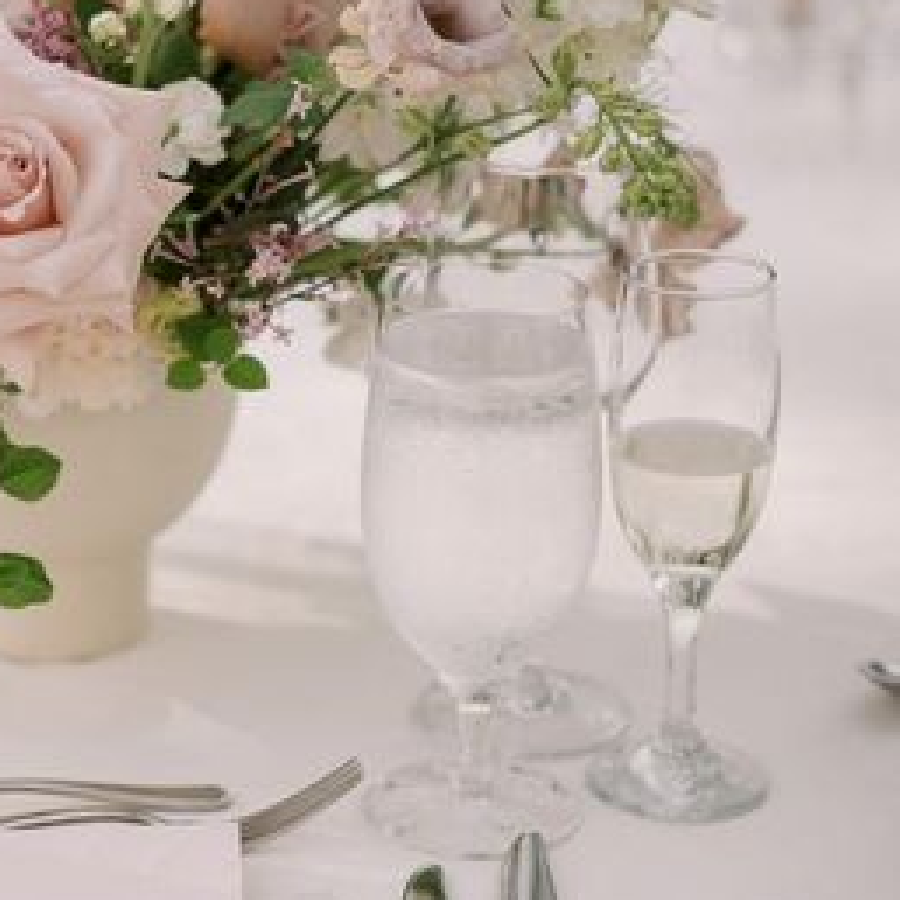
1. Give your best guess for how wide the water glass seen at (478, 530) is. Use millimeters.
approximately 72 millimeters
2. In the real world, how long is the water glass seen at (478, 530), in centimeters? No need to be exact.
approximately 19 centimeters
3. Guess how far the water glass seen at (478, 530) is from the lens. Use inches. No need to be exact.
approximately 64 inches
